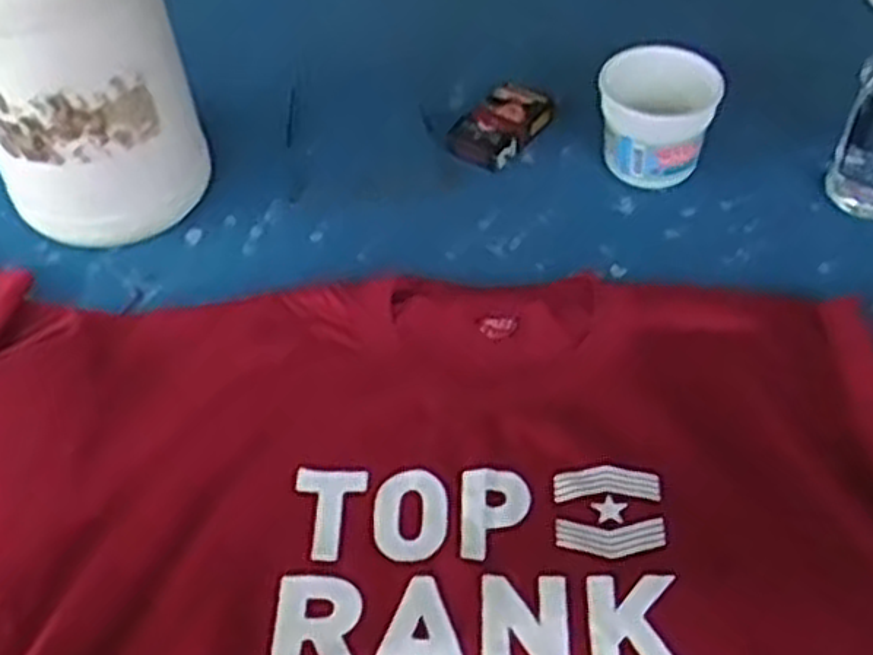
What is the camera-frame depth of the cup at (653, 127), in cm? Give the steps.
Edge pixels: (657, 44), (657, 191)
Physical size parallel to the image plane ≈ 11.7 cm
Size in the image = 191 - 44 = 147 px
Focal length ≈ 1030 px
Depth = focal length · physical size / size in the image = 1030 · 11.7 / 147 = 82.0 cm
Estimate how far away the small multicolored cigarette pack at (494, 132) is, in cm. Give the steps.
Edge pixels: (464, 161), (536, 90)
Physical size parallel to the image plane ≈ 8.6 cm
Size in the image = √((536 - 464)² + (161 - 90)²) = 101 px
Depth = focal length · physical size / size in the image = 1030 · 8.6 / 101 = 87.7 cm
